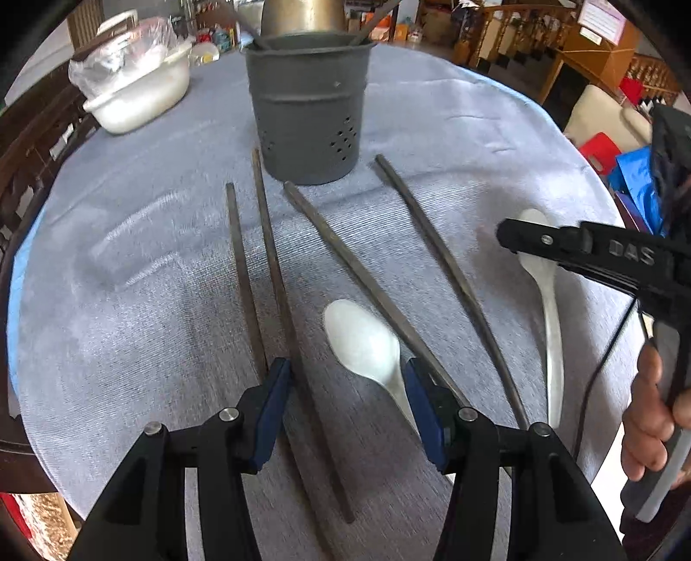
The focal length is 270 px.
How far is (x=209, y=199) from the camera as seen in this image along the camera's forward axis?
168mm

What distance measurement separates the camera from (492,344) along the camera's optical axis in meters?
0.140

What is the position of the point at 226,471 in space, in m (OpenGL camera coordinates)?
(-0.031, -0.045, -0.052)

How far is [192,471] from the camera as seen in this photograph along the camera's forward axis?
0.105 metres

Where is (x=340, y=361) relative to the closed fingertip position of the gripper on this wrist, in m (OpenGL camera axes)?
(-0.002, 0.002, -0.001)

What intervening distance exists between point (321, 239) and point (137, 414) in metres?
0.157

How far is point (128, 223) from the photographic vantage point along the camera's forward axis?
0.516 ft

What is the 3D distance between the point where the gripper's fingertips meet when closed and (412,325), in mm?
43

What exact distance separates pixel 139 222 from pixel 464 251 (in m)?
0.245

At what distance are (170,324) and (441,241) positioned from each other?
178mm

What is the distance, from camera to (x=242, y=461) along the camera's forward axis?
6.1 centimetres

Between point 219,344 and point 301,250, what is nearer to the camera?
point 219,344

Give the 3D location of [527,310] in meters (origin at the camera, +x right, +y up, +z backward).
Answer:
(0.125, -0.010, -0.151)

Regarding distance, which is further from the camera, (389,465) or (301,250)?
(301,250)

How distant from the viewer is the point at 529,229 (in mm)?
127

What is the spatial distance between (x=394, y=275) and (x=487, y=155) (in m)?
0.189

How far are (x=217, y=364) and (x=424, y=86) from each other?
41.3 cm

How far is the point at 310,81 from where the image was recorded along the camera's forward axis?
0.378 ft

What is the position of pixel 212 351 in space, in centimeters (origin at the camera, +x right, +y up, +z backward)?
(-7.1, -2.9, -12.8)

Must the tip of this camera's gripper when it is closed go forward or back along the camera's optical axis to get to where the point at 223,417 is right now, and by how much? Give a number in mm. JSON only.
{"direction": "back", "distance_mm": 58}

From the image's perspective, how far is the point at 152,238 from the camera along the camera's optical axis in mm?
153

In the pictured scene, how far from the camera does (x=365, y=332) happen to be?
0.132m

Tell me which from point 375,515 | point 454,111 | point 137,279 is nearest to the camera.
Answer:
point 375,515

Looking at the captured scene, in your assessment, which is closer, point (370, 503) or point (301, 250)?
point (370, 503)

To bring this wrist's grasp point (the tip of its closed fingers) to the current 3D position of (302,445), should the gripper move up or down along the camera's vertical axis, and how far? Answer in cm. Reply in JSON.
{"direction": "down", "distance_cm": 3.8}

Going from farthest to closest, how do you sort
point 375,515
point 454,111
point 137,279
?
point 454,111 → point 137,279 → point 375,515

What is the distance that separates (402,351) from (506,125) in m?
0.353
